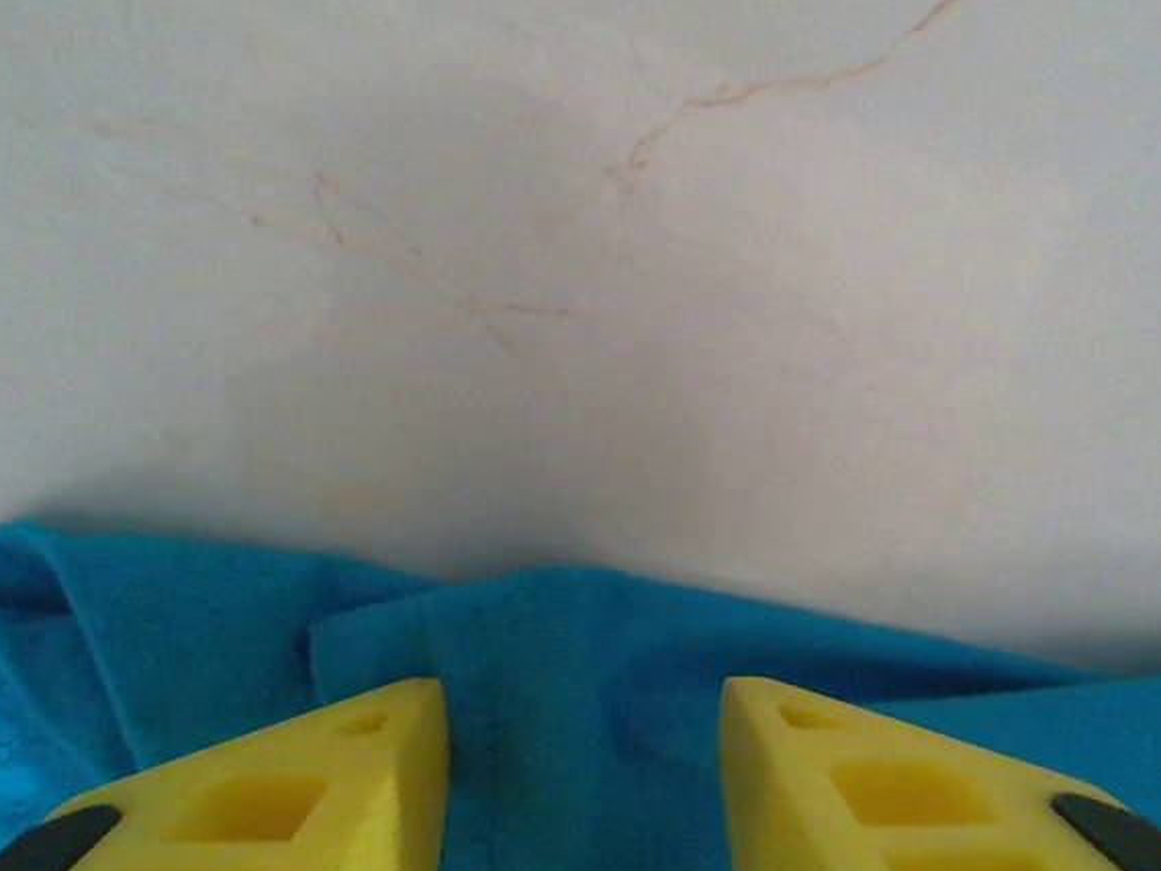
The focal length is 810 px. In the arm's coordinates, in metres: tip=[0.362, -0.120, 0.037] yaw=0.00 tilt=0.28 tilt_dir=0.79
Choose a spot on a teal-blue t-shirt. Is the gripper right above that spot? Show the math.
Teal-blue t-shirt: pixel (182, 628)
Going straight down, the gripper lands at: (582, 721)
Gap right in the image: about -0.043 m
Gap up in the image: about 0.014 m
Image right, in the arm's axes = (cos(yaw), sin(yaw)) = (cos(0.00), sin(0.00)) = (1.000, 0.000)
Image up, in the arm's axes = (-sin(yaw), cos(yaw)) = (0.000, 1.000)
Move = gap right * image right + gap up * image up = -0.043 * (1.000, 0.000) + 0.014 * (0.000, 1.000) = (-0.043, 0.014) m
Target = tip + move = (0.362, -0.120) + (-0.043, 0.014) = (0.319, -0.106) m
Distance to move = sqrt((-0.043)^2 + 0.014^2) = 0.045 m
Lined up (within 0.02 m)? 0.045 >= 0.02, so no
